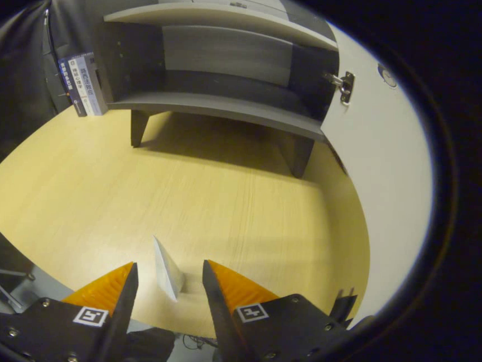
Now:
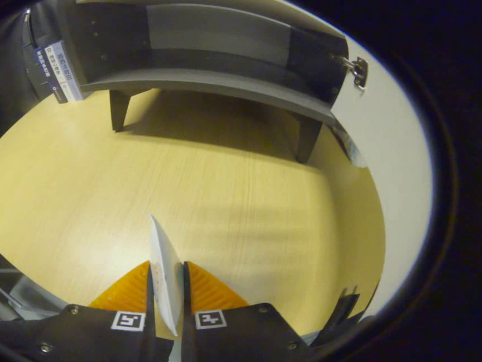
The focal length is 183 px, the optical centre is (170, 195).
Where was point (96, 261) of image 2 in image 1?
[112, 258]
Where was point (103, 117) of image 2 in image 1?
[123, 133]
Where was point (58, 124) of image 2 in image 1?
[79, 136]
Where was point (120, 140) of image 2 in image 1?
[138, 155]
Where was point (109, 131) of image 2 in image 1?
[128, 146]
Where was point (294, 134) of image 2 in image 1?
[290, 151]
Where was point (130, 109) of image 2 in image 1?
[148, 127]
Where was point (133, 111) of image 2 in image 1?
[150, 129]
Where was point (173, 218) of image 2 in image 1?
[182, 223]
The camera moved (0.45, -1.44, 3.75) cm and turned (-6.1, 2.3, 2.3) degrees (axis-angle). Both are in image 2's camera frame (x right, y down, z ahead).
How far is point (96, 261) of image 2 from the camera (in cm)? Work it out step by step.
Match in image 1: (112, 258)
Lens distortion: too large to triangulate
Estimated depth ~ 20.0 cm
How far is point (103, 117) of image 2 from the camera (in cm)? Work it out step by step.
Match in image 1: (123, 133)
Lens distortion: too large to triangulate
Estimated depth ~ 35.3 cm
